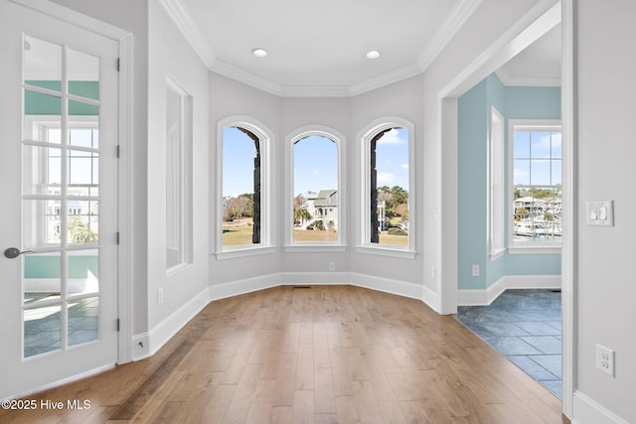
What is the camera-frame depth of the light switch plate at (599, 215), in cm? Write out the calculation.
Edge pixels: (587, 213), (613, 213)
Real size parallel to the image plane ≈ 13.0 cm
Size in the image = 613 − 587 = 26 px
Focal length ≈ 360 px
Distance from the camera = focal length × real size / size in the image = 360 × 13.0 / 26 = 180.0 cm
